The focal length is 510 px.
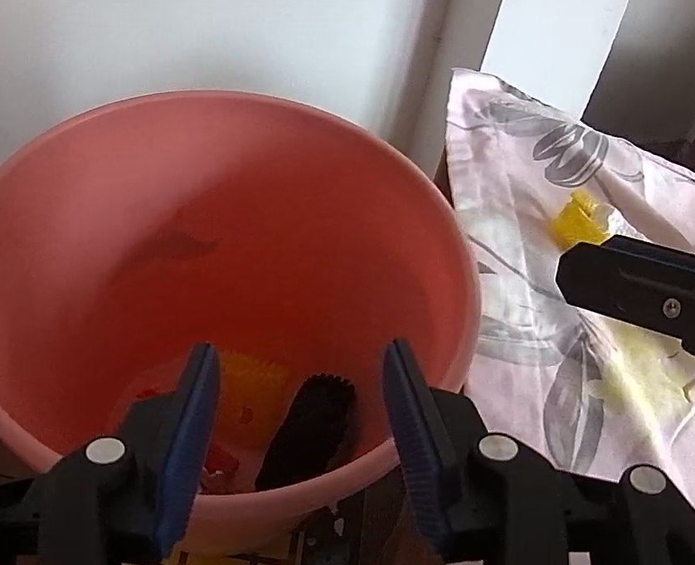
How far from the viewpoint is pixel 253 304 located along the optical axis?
36.3cm

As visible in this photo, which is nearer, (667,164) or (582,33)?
(667,164)

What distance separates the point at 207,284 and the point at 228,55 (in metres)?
0.383

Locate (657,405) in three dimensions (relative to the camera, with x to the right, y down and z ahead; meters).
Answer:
(0.161, 0.067, 0.226)

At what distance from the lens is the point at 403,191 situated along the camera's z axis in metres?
0.252

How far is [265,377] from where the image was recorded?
36.1cm

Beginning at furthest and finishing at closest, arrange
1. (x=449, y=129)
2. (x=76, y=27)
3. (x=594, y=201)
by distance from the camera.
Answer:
1. (x=76, y=27)
2. (x=449, y=129)
3. (x=594, y=201)

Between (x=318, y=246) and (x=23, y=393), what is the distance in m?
0.189

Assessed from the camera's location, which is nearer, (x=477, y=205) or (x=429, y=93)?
(x=477, y=205)

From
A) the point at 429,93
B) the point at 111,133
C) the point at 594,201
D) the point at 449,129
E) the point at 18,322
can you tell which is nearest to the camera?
the point at 18,322

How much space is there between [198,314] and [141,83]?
0.375 metres

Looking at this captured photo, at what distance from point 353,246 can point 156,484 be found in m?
0.227

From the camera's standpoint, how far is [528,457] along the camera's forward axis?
8.1 cm

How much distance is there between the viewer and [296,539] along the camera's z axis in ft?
1.121

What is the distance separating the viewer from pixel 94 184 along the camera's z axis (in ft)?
0.839

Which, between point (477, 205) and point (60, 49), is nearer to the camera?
point (477, 205)

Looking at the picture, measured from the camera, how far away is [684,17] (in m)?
1.043

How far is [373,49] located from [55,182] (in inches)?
21.99

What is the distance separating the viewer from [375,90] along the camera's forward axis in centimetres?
73.2

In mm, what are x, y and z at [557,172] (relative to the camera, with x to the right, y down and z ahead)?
(156, -77, 349)

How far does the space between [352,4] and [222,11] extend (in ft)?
0.578

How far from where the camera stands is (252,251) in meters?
0.338

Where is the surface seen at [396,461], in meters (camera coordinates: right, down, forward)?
(0.016, 0.056, 0.154)
